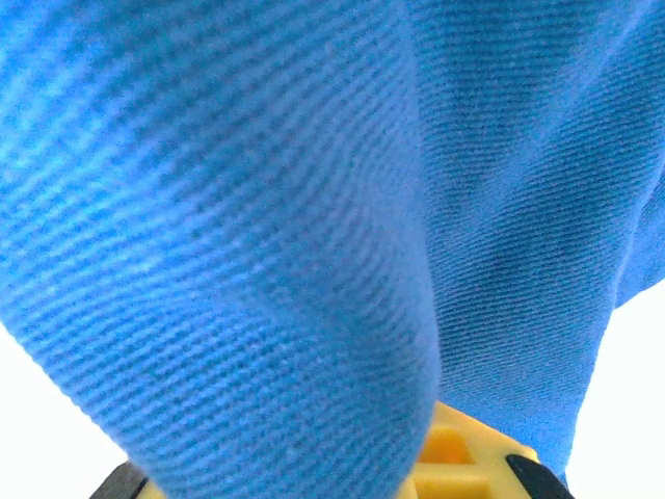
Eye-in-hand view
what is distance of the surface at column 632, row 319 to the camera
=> 207 mm
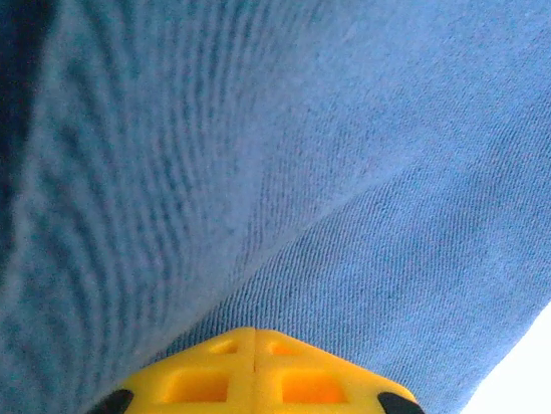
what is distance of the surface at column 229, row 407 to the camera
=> 60 mm
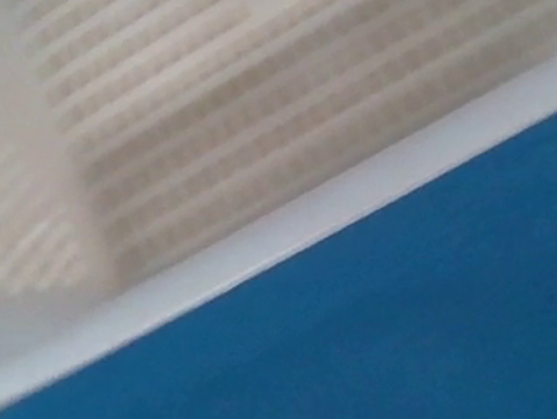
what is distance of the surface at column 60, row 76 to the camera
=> 353 mm
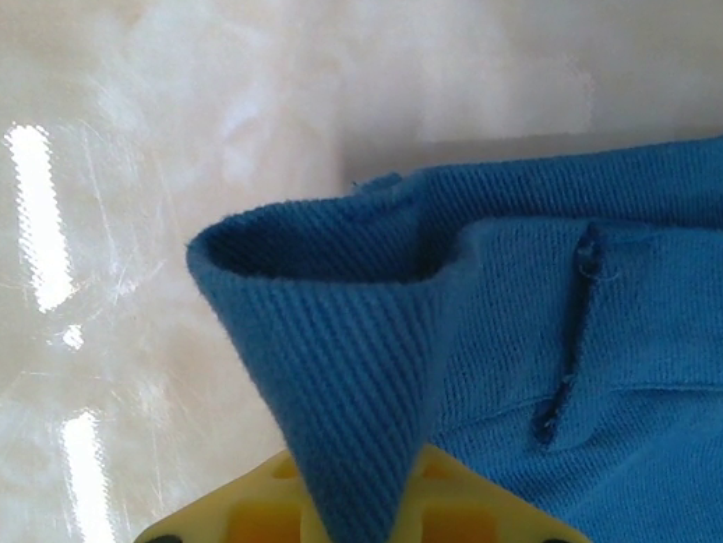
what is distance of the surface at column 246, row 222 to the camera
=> 75 mm
